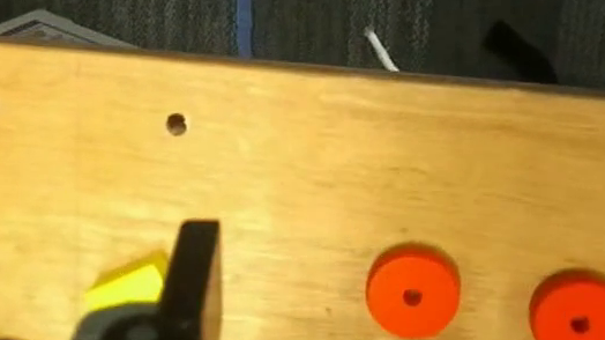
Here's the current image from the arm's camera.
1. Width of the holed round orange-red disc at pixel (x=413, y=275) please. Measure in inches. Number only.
1.4
